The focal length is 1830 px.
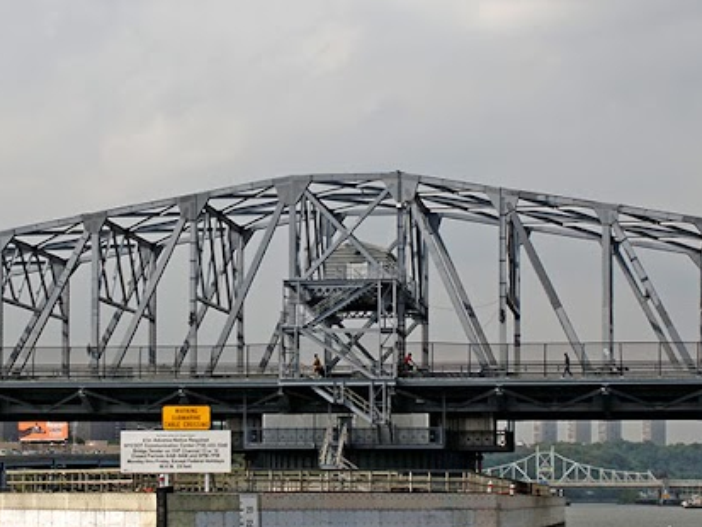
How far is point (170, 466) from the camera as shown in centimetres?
7905

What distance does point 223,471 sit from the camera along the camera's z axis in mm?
79740

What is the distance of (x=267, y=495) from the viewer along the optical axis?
79.5 meters

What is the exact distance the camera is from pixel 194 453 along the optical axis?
79.1m
